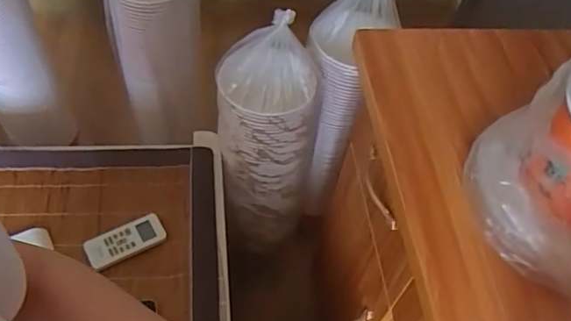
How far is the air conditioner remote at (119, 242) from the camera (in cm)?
85.4
